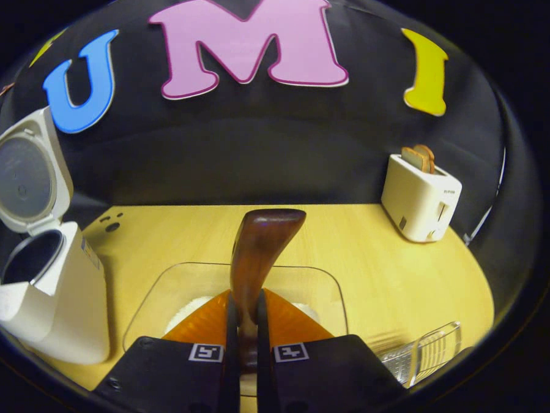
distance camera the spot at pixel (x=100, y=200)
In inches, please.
18 inches
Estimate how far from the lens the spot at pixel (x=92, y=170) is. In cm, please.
36 centimetres
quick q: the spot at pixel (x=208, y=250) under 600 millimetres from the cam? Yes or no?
Yes
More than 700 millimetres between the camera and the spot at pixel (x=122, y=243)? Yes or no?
No
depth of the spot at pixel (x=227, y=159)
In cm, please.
40 centimetres
